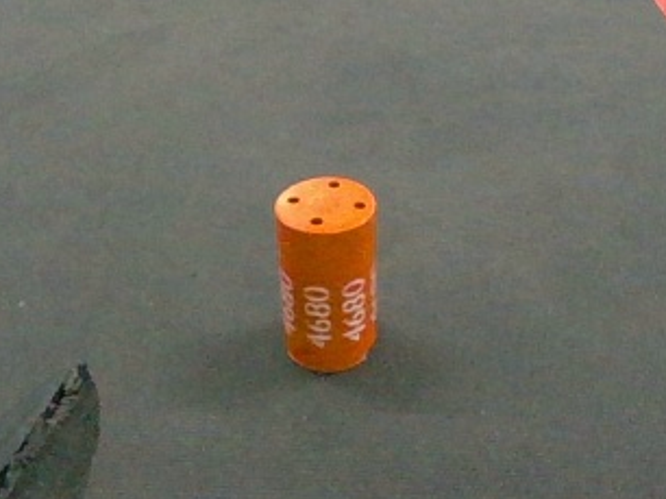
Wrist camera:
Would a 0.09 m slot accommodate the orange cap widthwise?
yes
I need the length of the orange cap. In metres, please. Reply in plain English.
It's about 0.091 m long.
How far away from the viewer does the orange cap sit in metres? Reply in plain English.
Around 0.375 m.
